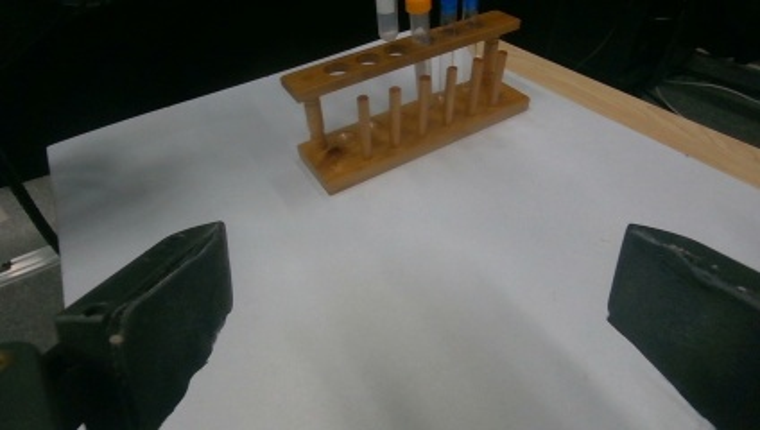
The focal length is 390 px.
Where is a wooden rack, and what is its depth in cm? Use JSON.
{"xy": [357, 151], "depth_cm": 35.8}
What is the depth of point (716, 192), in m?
0.321
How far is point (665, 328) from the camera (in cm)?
7.4
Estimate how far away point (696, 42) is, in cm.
159.6
